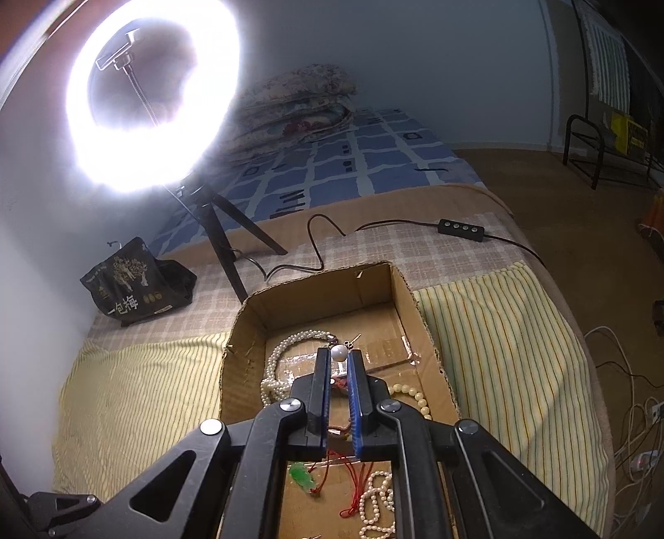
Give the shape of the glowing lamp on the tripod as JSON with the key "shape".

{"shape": "ring"}

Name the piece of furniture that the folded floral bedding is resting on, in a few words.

a bed

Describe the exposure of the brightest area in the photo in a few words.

overexposed, blown out to white

Answer this for the image: the spot at (333,404) closer to the camera than the black printed bag at (133,286)? (Y/N)

Y.

